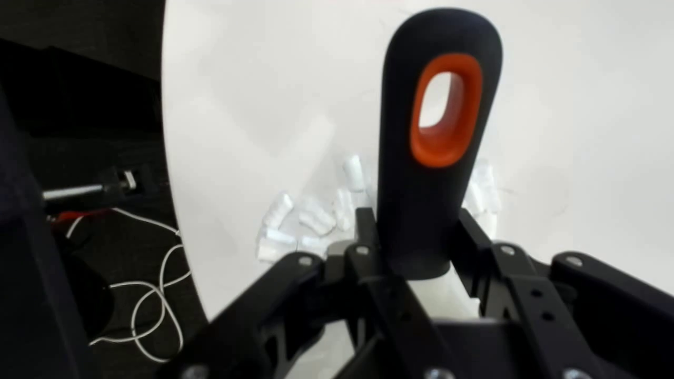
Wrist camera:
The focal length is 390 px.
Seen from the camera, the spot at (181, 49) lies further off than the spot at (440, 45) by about 173mm.
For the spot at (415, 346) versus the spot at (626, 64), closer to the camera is the spot at (415, 346).
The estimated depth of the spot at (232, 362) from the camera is 81mm.
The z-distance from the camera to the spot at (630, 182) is 275mm.
